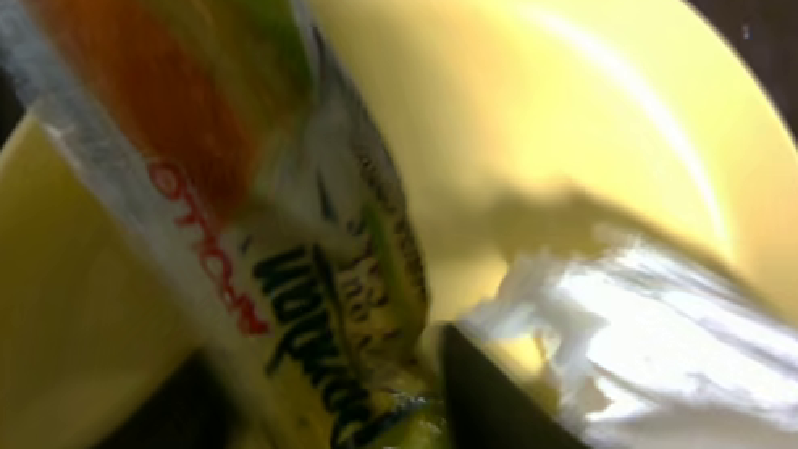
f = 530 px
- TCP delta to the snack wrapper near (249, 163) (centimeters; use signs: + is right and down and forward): -1.1, -3.9, -0.3
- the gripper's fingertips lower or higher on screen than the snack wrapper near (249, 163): lower
